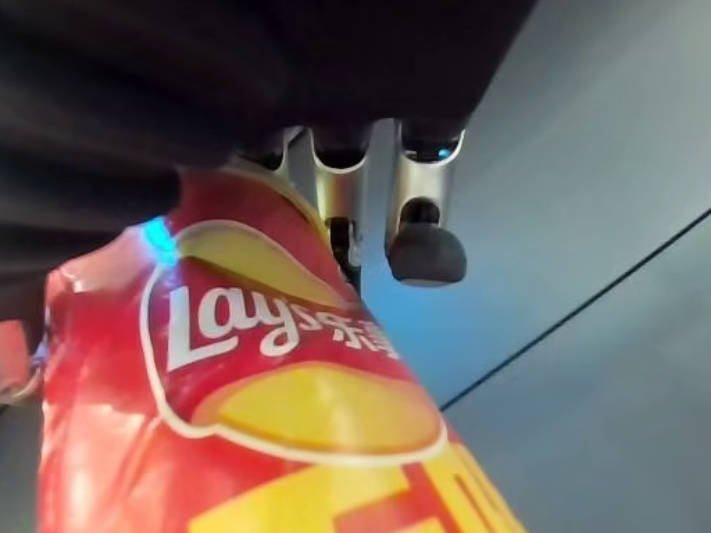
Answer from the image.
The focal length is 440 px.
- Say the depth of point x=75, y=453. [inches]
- Roughly 2.8 inches from the viewpoint.
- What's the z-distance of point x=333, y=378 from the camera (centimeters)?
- Its depth is about 7.6 centimeters.
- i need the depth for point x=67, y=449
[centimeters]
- The camera is 7.3 centimeters from point x=67, y=449.
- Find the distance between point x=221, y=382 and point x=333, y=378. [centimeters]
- Around 2.0 centimeters.
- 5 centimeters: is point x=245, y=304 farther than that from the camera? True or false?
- True.
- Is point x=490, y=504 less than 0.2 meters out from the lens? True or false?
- True.
